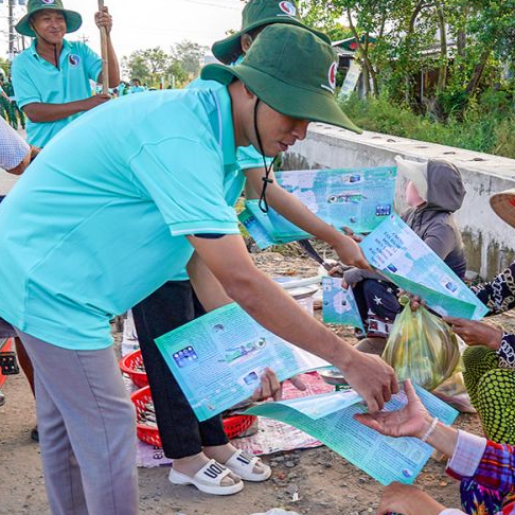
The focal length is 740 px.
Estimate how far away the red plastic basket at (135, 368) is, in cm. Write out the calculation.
Endpoints: (132, 351), (140, 387)
Real span ≈ 21.0 cm
Span in pixels = √((140 - 132)² + (387 - 351)²) = 37 px
Distance = focal length · real span / span in pixels = 740 · 21.0 / 37 = 420.0 cm
